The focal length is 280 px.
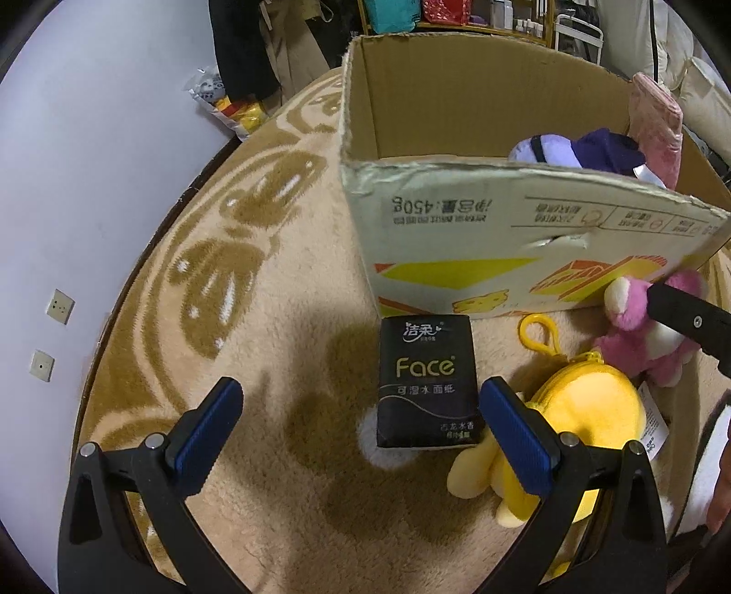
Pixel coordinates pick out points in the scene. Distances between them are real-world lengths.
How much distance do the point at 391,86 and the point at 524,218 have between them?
146 mm

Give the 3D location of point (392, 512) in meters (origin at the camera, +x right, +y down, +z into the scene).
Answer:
(0.015, 0.104, 0.108)

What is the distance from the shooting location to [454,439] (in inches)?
4.07

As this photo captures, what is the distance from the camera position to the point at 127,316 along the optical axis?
0.668 feet

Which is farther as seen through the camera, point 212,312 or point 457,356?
point 212,312

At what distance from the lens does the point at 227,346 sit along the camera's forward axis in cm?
16.1

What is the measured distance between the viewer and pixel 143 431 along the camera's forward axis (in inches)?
5.95

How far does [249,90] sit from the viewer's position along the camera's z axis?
2.394ft

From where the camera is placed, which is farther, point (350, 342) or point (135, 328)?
point (135, 328)

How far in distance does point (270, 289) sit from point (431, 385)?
0.115m

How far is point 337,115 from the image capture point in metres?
0.272

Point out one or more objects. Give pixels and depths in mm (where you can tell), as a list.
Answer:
- yellow plush toy (580,433)
- rug (283,292): 173 mm
- cardboard box (457,233): 76 mm
- black tissue pack (426,382): 118 mm
- pink plush bear (639,338)

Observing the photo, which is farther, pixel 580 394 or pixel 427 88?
pixel 427 88

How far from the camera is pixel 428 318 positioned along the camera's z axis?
0.442 feet

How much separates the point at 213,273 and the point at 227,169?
0.511ft

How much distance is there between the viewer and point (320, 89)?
0.363 metres

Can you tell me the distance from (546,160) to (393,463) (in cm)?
18.3

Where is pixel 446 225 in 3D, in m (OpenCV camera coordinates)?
(0.023, -0.020, 0.072)
